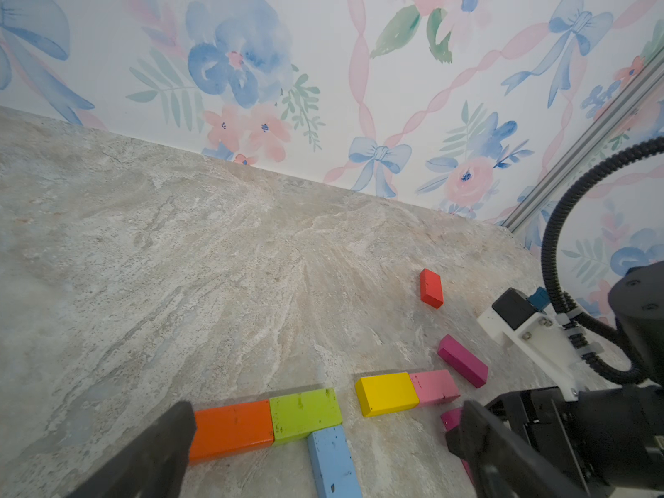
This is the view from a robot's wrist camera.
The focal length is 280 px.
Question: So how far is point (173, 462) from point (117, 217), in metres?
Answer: 0.302

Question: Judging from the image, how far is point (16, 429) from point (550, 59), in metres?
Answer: 0.824

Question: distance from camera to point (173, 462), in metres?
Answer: 0.081

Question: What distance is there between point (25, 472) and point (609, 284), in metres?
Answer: 0.897

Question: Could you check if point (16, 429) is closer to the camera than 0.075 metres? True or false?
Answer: False.

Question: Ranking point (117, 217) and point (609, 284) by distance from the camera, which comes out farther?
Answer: point (609, 284)

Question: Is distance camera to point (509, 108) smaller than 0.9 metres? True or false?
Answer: True.

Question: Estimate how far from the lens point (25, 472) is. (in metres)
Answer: 0.156

